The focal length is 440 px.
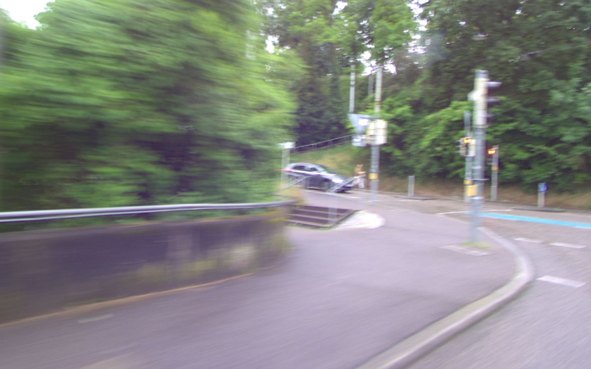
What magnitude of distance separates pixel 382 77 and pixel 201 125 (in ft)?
103

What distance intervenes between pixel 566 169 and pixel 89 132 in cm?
2958

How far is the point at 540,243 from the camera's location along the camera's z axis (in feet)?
31.2

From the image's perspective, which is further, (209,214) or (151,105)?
(209,214)

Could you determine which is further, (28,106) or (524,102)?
(524,102)

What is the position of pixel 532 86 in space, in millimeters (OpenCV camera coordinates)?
(13911, -5650, 27832)

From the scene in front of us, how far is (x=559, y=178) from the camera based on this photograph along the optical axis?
2791 cm

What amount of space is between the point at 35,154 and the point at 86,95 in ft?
4.74

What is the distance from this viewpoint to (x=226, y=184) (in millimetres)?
6592

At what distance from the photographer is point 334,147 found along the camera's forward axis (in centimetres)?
3990

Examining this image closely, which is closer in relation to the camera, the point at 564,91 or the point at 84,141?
the point at 84,141

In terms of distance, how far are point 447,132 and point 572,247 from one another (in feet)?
75.4

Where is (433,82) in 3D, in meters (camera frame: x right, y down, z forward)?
(9.87, -7.18, 33.17)

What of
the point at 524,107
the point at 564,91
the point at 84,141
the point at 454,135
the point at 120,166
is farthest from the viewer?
the point at 454,135

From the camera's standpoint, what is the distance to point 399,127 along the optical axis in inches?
1308

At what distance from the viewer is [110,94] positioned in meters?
4.49

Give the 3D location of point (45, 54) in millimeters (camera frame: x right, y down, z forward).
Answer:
(-2413, -1214, 3937)

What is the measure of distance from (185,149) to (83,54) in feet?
7.04

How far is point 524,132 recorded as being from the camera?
94.3ft

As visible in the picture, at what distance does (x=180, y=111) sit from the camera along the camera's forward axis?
5121 mm

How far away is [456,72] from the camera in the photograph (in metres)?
31.6

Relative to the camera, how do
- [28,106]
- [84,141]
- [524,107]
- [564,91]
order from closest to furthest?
[28,106], [84,141], [564,91], [524,107]

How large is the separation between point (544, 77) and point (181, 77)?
89.5 ft
